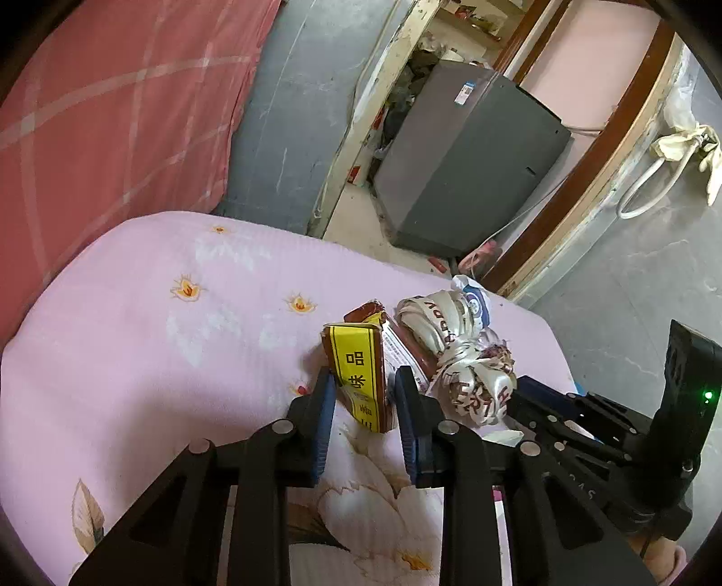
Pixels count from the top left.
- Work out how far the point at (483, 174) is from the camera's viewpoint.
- About 91.0cm
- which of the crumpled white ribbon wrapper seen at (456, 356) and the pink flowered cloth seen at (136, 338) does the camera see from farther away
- The crumpled white ribbon wrapper
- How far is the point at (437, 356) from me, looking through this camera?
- About 15.3cm
